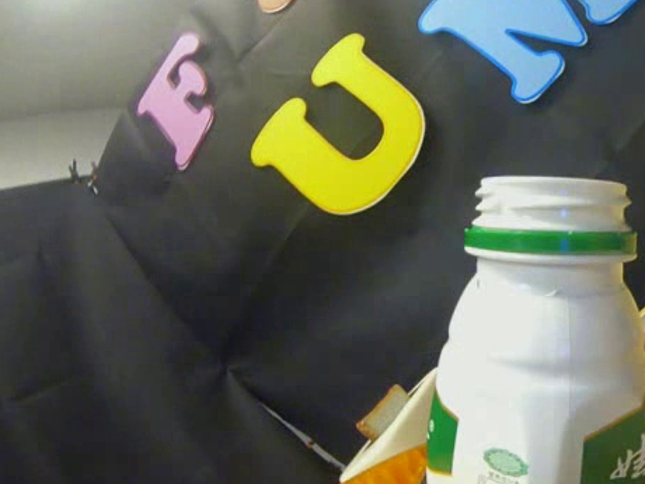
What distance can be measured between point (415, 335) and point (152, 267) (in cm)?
68.1

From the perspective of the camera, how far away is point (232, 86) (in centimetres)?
97.3

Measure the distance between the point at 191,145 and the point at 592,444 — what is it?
3.510 ft

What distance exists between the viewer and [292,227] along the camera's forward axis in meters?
0.884

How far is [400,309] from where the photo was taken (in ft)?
2.553

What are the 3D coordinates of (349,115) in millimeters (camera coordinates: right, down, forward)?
(36, -260, 825)

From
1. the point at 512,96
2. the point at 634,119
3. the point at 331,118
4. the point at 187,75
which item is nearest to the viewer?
the point at 634,119

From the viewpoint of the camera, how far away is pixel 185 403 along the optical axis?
84.9 cm

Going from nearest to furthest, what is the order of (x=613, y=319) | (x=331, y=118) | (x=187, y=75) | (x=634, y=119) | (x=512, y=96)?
(x=613, y=319), (x=634, y=119), (x=512, y=96), (x=331, y=118), (x=187, y=75)

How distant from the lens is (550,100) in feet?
2.090

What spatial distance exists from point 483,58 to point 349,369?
672mm

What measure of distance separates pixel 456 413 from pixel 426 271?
67.9 centimetres

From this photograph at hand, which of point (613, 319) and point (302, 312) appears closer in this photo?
point (613, 319)

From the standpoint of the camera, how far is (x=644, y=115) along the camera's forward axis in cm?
55.3

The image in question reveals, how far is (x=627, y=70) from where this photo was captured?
562 millimetres

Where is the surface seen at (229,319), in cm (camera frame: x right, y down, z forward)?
(-20.9, 17.7, 96.5)

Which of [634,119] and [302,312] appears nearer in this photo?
[634,119]

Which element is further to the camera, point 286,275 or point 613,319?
point 286,275

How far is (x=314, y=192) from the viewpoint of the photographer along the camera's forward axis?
86.1cm

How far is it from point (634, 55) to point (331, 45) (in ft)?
1.842

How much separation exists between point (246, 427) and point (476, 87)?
829mm

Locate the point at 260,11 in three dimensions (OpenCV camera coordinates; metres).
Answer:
(-0.210, -0.581, 0.947)

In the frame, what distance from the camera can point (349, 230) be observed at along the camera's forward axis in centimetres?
82.6
